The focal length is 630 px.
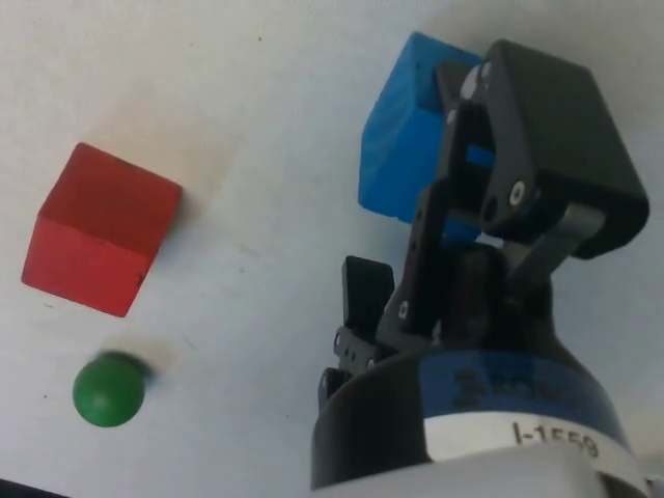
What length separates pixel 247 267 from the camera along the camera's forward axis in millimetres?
341

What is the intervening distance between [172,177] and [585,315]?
0.23 meters

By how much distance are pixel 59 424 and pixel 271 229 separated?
0.28 m

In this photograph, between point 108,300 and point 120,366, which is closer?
point 108,300

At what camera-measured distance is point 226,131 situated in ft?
0.91

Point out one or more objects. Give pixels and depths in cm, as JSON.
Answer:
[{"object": "blue cube", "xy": [407, 140], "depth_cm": 21.4}, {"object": "green ball", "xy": [109, 390], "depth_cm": 38.5}, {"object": "red cube", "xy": [99, 227], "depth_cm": 26.4}]

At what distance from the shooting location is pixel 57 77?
26.4 cm

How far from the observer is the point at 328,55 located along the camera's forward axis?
0.816 feet

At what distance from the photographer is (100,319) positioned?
15.12 inches

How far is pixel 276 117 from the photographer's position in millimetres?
271

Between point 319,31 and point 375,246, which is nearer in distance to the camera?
point 319,31

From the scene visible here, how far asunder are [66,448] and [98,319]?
7.56 inches

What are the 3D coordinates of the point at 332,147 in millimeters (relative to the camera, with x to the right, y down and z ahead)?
(-1, -50, 280)

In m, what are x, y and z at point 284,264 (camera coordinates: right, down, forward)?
(-0.027, 0.002, 0.338)

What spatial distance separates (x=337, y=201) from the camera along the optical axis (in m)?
0.30

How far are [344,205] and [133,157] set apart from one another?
0.10m

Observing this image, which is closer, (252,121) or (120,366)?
(252,121)

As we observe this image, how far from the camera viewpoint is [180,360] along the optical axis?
16.20 inches
